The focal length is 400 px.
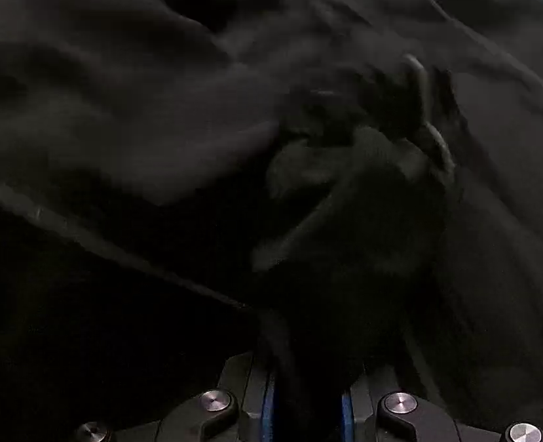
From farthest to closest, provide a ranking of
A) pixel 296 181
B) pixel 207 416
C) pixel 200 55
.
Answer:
pixel 200 55 → pixel 296 181 → pixel 207 416

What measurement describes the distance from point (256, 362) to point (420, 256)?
4.8cm

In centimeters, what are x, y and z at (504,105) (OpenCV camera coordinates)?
(11.7, -5.9, 17.5)

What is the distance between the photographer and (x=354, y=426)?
7.3 centimetres

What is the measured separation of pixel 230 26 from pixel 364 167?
0.136 m

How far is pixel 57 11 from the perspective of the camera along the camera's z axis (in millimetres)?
111

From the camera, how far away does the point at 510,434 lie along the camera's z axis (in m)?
0.062

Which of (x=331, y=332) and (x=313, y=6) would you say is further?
(x=313, y=6)

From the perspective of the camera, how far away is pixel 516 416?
11.2 centimetres

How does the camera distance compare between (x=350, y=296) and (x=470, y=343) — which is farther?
(x=470, y=343)

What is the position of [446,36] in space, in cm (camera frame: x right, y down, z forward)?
(9.7, -10.5, 19.6)

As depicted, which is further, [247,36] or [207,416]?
[247,36]

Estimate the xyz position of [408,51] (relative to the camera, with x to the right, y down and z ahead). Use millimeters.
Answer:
(69, -87, 186)

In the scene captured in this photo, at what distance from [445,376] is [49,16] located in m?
0.184

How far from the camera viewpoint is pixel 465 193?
152 millimetres

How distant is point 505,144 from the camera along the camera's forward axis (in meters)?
0.164

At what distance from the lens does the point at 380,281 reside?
0.092 m

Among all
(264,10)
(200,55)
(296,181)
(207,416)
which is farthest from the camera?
(264,10)

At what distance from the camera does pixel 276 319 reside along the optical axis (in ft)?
0.307

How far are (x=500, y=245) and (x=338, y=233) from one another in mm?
89

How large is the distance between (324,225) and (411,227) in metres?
0.023

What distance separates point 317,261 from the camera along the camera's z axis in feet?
0.299

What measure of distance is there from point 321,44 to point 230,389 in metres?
0.159
